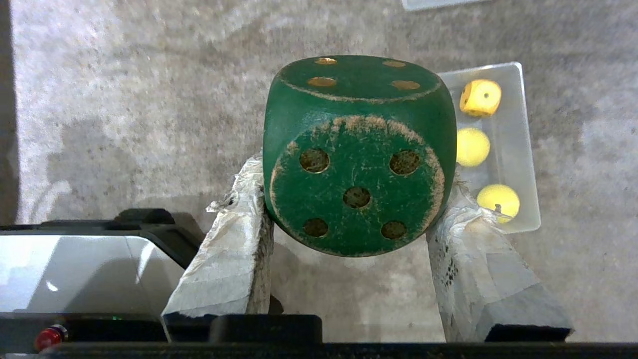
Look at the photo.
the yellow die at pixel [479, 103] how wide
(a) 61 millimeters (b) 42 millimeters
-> a
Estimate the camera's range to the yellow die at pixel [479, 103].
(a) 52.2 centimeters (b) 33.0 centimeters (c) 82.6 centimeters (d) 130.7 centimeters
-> a
